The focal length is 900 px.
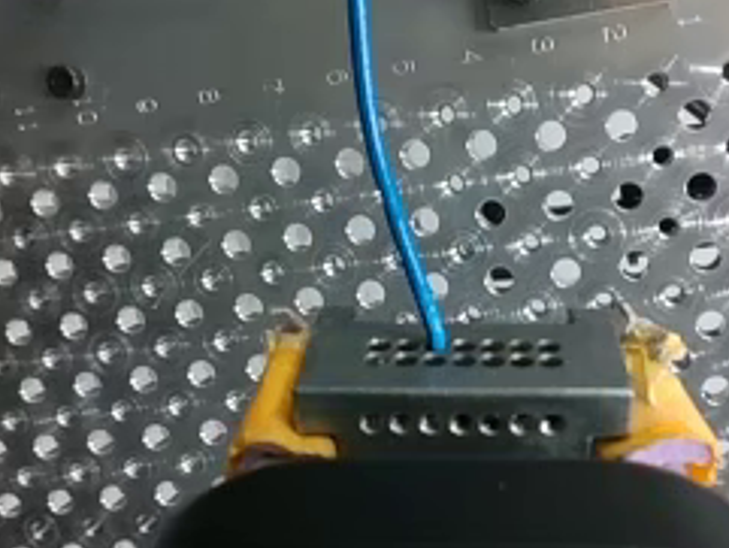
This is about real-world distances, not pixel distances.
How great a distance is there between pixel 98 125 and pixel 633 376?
0.217 meters

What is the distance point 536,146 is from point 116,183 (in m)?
0.132

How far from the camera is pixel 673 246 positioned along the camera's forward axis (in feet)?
0.836

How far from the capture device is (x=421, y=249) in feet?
0.899

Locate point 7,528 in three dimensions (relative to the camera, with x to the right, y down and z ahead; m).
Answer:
(-0.124, 0.089, 0.330)

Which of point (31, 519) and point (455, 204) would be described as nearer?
point (455, 204)

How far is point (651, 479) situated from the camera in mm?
83

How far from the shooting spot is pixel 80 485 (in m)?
0.320

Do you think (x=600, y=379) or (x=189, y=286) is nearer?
(x=600, y=379)

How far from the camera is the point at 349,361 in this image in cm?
12.0

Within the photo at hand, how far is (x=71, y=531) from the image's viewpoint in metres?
0.325

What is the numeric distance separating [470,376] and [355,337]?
0.019m

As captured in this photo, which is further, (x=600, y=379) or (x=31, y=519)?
(x=31, y=519)

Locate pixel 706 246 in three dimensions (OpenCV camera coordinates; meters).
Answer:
(0.099, -0.008, 0.255)

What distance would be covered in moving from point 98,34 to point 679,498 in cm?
25.0

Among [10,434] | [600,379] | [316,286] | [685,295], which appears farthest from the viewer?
[10,434]

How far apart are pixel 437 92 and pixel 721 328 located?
0.108 metres

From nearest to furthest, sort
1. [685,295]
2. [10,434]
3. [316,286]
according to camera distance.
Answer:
[685,295] < [316,286] < [10,434]

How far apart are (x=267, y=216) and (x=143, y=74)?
56 millimetres

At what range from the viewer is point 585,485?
8.3 centimetres

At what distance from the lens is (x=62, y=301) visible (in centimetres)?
30.8

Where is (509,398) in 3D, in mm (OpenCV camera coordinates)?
(18, 15, 110)

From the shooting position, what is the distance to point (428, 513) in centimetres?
8.1
